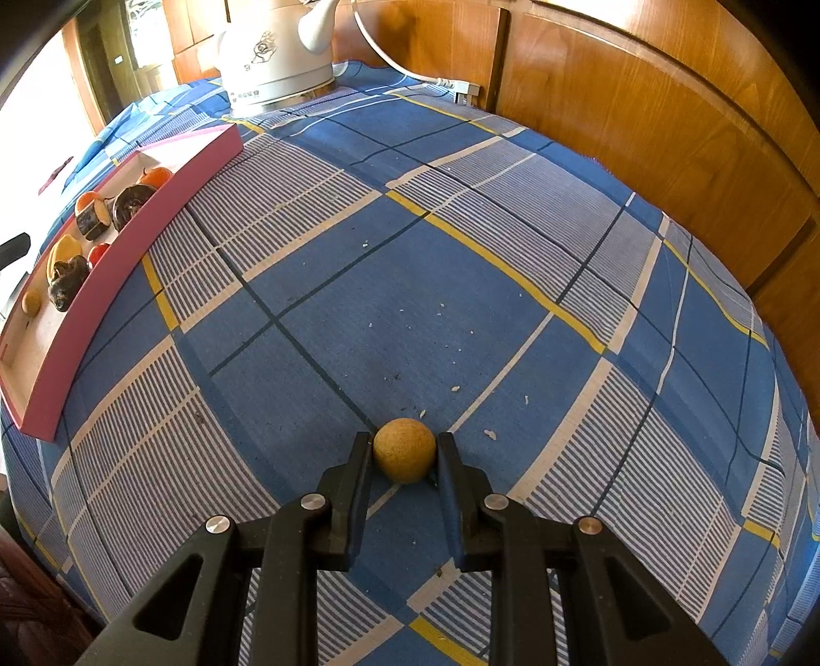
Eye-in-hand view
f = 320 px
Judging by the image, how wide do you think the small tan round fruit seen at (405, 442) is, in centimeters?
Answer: Maybe 2.3 cm.
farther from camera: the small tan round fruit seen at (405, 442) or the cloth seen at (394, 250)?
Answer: I'd go with the cloth.
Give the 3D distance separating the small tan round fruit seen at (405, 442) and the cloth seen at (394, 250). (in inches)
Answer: About 4.2 in apart.
